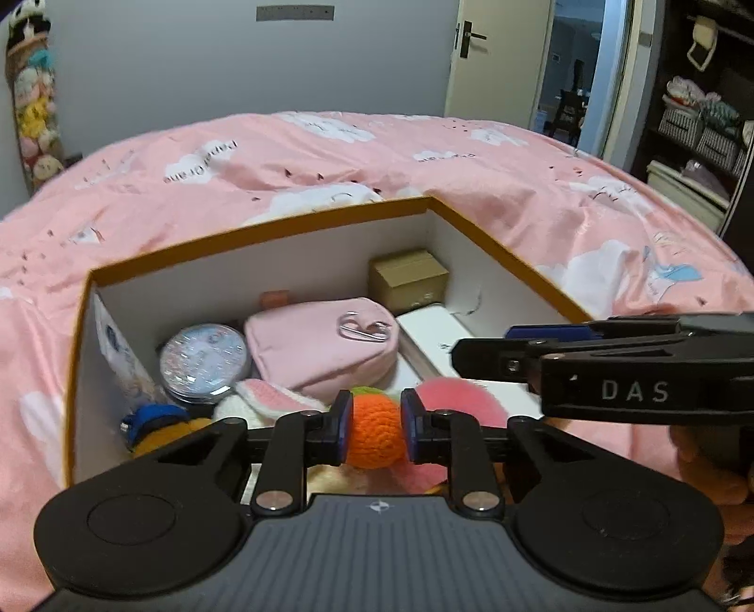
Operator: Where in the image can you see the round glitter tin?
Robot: (205, 363)
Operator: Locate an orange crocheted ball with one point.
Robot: (376, 436)
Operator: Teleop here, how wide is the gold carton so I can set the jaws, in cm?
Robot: 5.3 cm
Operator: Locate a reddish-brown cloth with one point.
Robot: not visible
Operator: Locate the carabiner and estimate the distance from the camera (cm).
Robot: (366, 336), 27.2 cm
